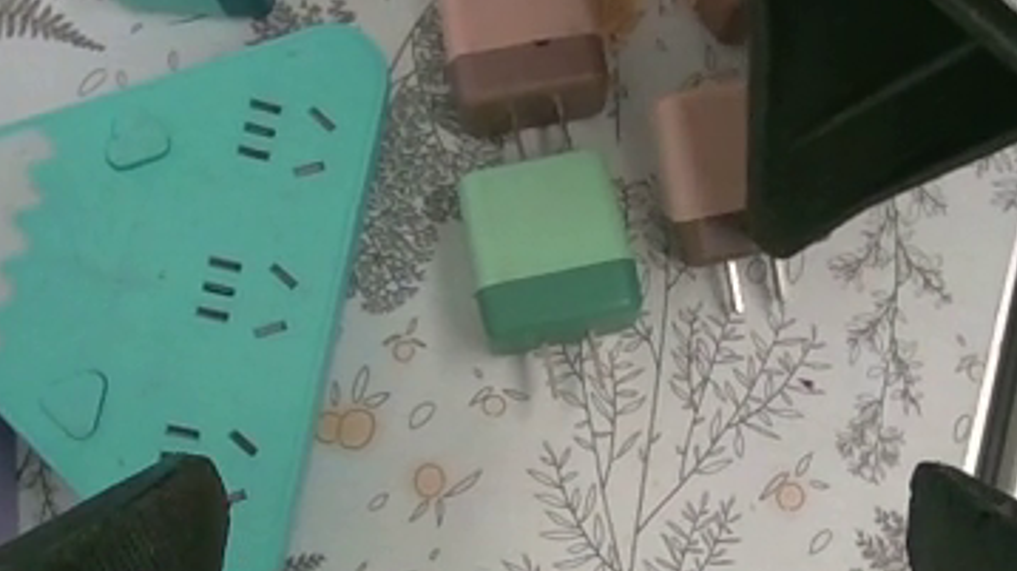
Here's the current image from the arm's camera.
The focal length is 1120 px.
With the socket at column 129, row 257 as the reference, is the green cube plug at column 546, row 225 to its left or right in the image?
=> right
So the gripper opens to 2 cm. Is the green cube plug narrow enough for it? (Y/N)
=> N
